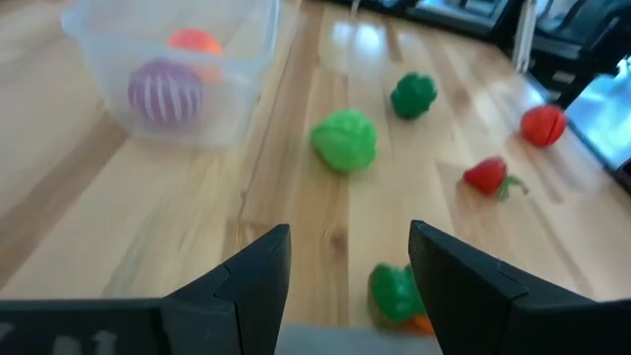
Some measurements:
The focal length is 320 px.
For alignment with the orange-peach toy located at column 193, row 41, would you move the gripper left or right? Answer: left
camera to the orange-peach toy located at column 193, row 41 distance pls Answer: 28.5 cm
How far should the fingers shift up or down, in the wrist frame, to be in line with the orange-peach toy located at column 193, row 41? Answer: 7.5 cm up
